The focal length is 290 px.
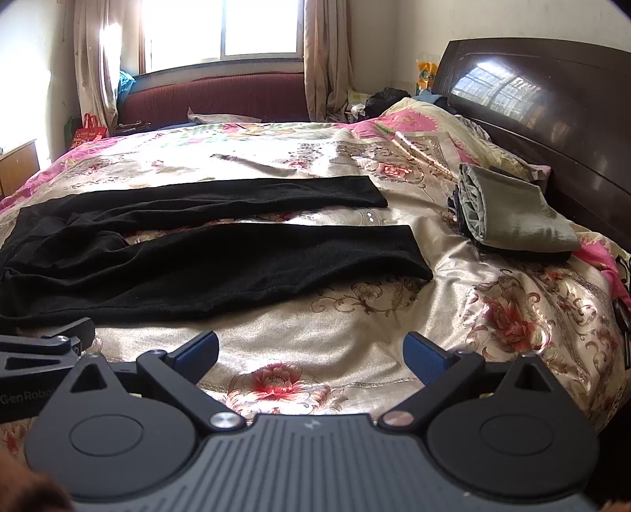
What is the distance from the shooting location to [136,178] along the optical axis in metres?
0.64

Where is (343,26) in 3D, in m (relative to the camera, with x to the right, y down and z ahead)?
(0.251, -1.807, 1.679)

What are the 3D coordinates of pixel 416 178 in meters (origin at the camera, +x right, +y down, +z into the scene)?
(0.255, -0.207, 0.656)

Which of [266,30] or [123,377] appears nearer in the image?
[123,377]

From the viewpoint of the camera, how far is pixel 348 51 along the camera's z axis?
184.2 cm

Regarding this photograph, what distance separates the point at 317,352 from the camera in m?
0.26

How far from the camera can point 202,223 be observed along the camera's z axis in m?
0.45

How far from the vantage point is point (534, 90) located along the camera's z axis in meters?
0.65

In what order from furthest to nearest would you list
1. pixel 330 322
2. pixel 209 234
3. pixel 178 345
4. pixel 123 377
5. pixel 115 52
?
pixel 115 52 > pixel 209 234 > pixel 330 322 > pixel 178 345 > pixel 123 377

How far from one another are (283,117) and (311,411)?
2222 millimetres

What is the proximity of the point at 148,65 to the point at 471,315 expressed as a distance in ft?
9.10

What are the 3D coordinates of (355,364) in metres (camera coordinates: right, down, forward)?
(0.041, 0.090, 0.251)

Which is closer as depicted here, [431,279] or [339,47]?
[431,279]

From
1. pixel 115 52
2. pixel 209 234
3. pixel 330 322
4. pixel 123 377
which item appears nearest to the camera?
pixel 123 377

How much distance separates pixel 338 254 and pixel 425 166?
521mm

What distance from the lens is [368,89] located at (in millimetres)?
2035

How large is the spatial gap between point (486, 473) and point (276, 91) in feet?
7.75

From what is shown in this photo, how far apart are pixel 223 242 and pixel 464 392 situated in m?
0.34

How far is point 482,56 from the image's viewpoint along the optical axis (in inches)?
34.43

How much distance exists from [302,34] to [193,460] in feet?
8.51

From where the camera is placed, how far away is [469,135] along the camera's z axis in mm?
791

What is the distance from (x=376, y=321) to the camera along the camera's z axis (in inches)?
11.61

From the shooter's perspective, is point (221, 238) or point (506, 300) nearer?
point (506, 300)
